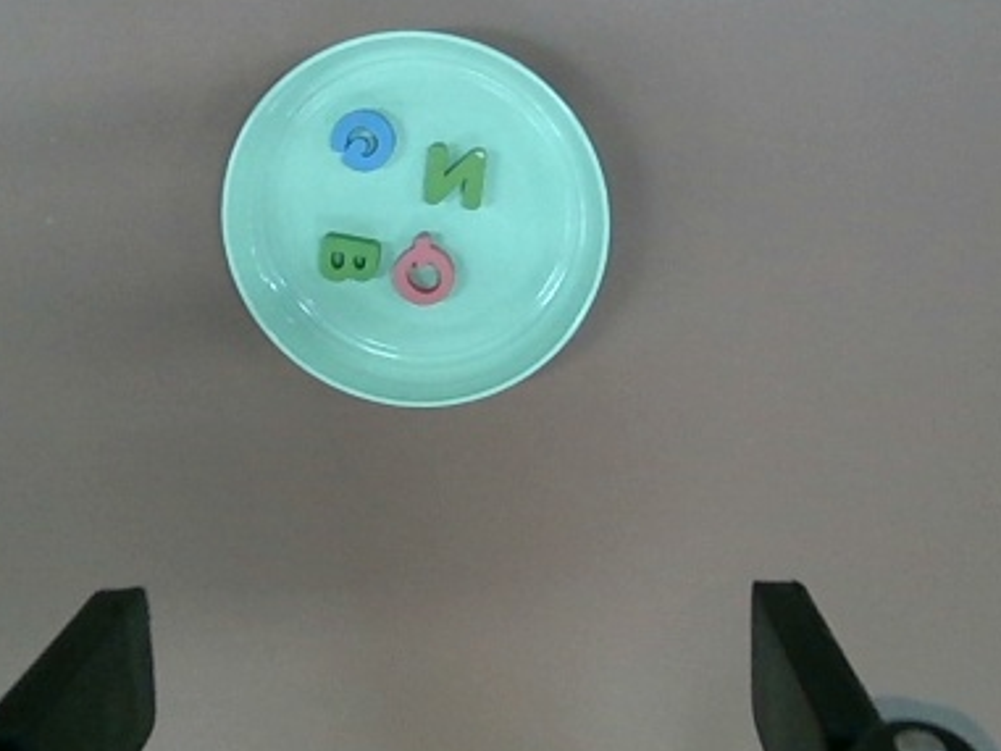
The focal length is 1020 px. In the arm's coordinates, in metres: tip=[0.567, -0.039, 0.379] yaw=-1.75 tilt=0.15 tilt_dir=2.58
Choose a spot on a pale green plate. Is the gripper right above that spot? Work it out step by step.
Pale green plate: pixel (461, 353)
Spot straight below the gripper: (530, 165)
Gap right in the picture ≈ -0.038 m
Gap up in the picture ≈ -0.102 m
Picture right, in the arm's axes = (cos(yaw), sin(yaw)) = (cos(-1.75), sin(-1.75)) = (-0.178, -0.984)
Picture up, in the arm's axes = (-sin(yaw), cos(yaw)) = (0.984, -0.178)
Move = gap right * picture right + gap up * picture up = -0.038 * (-0.178, -0.984) + (-0.102) * (0.984, -0.178) = (-0.094, 0.056) m
New position = tip + move = (0.567, -0.039) + (-0.094, 0.056) = (0.473, 0.017) m
Distance to move = sqrt((-0.094)^2 + 0.056^2) = 0.109 m
Lined up (within 0.02 m)? 0.109 >= 0.02, so no
